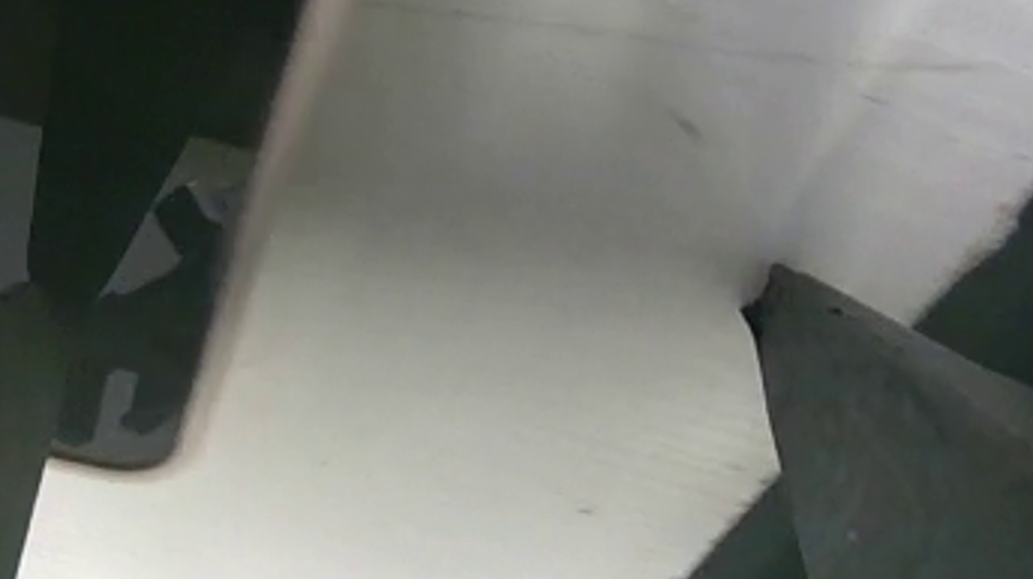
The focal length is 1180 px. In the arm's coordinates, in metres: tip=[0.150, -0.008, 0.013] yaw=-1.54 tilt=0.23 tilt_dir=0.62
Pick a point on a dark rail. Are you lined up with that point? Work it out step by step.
Dark rail: pixel (1016, 322)
Going straight down, the gripper lands at: (410, 275)
Error right in the picture ≈ 0.077 m
Error up in the picture ≈ -0.001 m
Picture right, in the arm's axes = (cos(yaw), sin(yaw)) = (cos(-1.54), sin(-1.54)) = (0.031, -1.000)
Picture up, in the arm's axes = (-sin(yaw), cos(yaw)) = (1.000, 0.031)
Move = error right × picture right + error up × picture up = 0.077 × (0.031, -1.000) + (-0.001) × (1.000, 0.031) = (0.001, -0.077) m
Goal = tip + move = (0.150, -0.008) + (0.001, -0.077) = (0.151, -0.085) m
Distance to move = √(0.001² + (-0.077)²) = 0.077 m
Lined up (within 0.02 m)? 0.077 ≥ 0.02, so no
